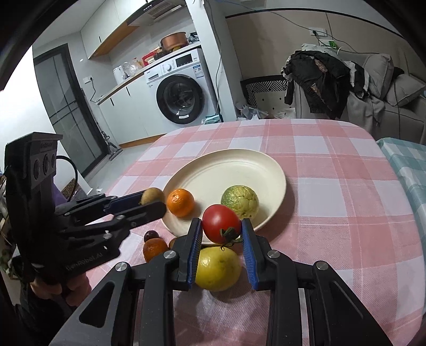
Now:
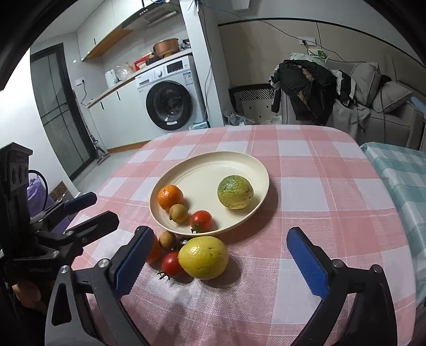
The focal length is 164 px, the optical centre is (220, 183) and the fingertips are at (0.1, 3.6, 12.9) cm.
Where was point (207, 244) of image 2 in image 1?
[218, 258]
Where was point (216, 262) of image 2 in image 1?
[227, 275]
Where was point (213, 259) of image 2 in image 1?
[223, 273]
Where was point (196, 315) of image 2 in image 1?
[206, 325]
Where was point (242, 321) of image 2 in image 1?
[251, 332]
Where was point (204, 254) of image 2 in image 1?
[215, 267]
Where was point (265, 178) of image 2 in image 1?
[280, 179]
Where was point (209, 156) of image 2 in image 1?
[221, 154]
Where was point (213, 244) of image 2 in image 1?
[224, 258]
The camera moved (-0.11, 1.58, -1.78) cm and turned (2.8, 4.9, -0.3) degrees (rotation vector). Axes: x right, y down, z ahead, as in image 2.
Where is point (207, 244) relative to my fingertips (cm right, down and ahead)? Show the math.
In image 1: (218, 258)
Lens distortion: too large to triangulate
Estimated depth ≈ 16.2 cm
Right of the camera ≈ -1.4 cm
Down from the camera ≈ 6.4 cm
Offset = (right, down, depth) − fingertips = (-1.4, 6.4, 16.2) − (0.1, 3.6, 12.9) = (-1.5, 2.8, 3.3) cm
Would the fingertips close on that exact spot? no
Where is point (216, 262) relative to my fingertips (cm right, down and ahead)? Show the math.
In image 1: (227, 275)
Lens distortion: too large to triangulate
Estimated depth ≈ 15.5 cm
Right of the camera ≈ -0.4 cm
Down from the camera ≈ 8.1 cm
Offset = (right, down, depth) − fingertips = (-0.4, 8.1, 15.5) − (0.1, 3.6, 12.9) = (-0.5, 4.5, 2.6) cm
Would the fingertips close on that exact spot? no
